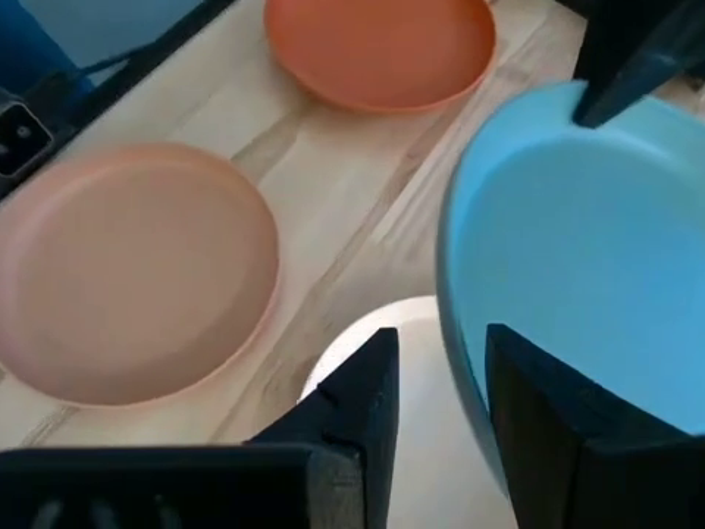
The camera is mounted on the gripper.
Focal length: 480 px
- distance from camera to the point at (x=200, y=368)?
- 12.2 in.
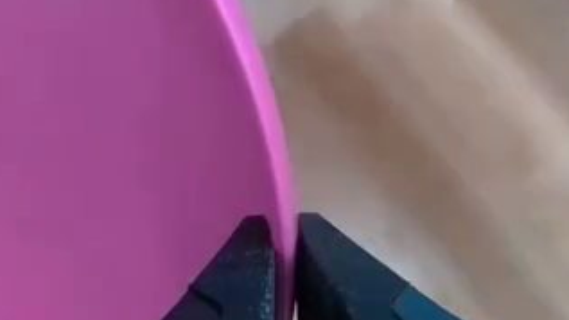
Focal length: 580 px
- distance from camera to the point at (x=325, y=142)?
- 12.8 in.
